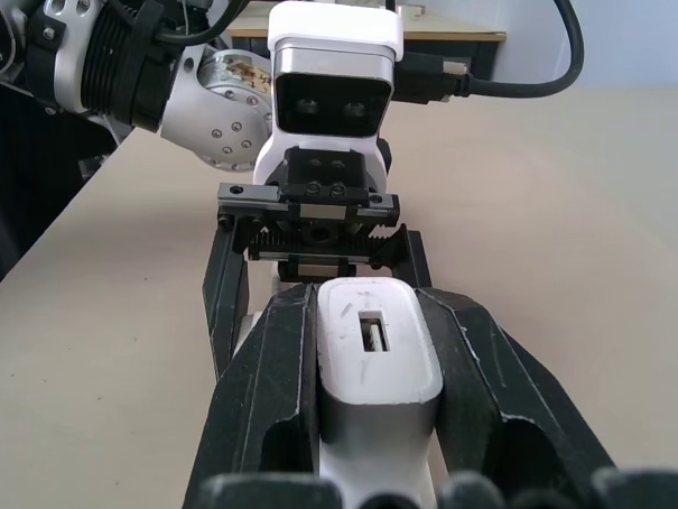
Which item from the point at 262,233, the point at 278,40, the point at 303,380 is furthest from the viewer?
the point at 262,233

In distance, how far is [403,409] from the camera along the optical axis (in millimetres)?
73

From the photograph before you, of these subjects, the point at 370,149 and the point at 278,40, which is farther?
the point at 370,149

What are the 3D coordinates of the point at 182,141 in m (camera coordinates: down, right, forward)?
(-0.060, -0.084, 0.236)

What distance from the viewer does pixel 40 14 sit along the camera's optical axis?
0.632ft

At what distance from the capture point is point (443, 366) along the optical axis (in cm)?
7.7

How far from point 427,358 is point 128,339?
0.520ft

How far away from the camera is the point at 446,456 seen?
0.075 m

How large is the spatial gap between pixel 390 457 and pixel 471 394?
0.025 meters

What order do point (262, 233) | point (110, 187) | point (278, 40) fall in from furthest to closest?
point (110, 187)
point (262, 233)
point (278, 40)

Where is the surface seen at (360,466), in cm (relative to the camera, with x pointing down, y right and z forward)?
(4.0, 0.4, 8.2)

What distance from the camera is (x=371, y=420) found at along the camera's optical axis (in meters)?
0.074

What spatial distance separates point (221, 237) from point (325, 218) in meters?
0.041

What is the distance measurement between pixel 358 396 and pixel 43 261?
240 millimetres

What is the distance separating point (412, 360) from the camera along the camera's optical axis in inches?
3.08

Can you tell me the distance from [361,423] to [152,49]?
0.205m

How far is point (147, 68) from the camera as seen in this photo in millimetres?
211

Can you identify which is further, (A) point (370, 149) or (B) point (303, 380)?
(A) point (370, 149)

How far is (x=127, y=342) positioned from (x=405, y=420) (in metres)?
0.157

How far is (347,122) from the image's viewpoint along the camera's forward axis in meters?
0.171

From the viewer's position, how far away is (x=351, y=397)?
7.2 cm

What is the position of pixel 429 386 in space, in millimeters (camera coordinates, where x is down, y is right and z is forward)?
(22, 15, 74)

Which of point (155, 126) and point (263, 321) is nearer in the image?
point (263, 321)
